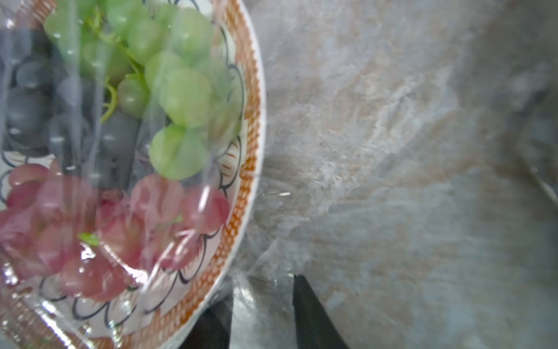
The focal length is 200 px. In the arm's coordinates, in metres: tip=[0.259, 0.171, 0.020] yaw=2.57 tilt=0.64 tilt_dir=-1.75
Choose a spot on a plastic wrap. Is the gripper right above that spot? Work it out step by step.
Plastic wrap: at (132, 104)
Spot straight below the gripper: (274, 277)
Gap right in the picture ≈ -0.059 m
Gap up in the picture ≈ 0.081 m
Picture right, in the arm's axes = (cos(yaw), sin(yaw)) = (cos(2.57), sin(2.57)) = (-0.841, 0.541)
Picture up, in the arm's axes = (-sin(yaw), cos(yaw)) = (-0.541, -0.841)
Move = gap right × picture right + gap up × picture up = -0.059 × (-0.841, 0.541) + 0.081 × (-0.541, -0.841) = (0.006, -0.100) m
Target = tip + move = (0.259, 0.171) + (0.006, -0.100) = (0.265, 0.071) m
Distance to move = √(0.006² + (-0.100)²) = 0.100 m
Lined up (within 0.02 m)? 0.100 ≥ 0.02, so no
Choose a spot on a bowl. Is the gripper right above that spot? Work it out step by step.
Bowl: at (43, 318)
Spot straight below the gripper: (274, 277)
Gap right in the picture ≈ -0.117 m
Gap up in the picture ≈ -0.020 m
Picture right, in the arm's axes = (cos(yaw), sin(yaw)) = (cos(2.57), sin(2.57)) = (-0.841, 0.541)
Picture up, in the arm's axes = (-sin(yaw), cos(yaw)) = (-0.541, -0.841)
Move = gap right × picture right + gap up × picture up = -0.117 × (-0.841, 0.541) + (-0.020) × (-0.541, -0.841) = (0.109, -0.046) m
Target = tip + move = (0.259, 0.171) + (0.109, -0.046) = (0.368, 0.125) m
Distance to move = √(0.109² + (-0.046)²) = 0.118 m
Lined up (within 0.02 m)? 0.118 ≥ 0.02, so no
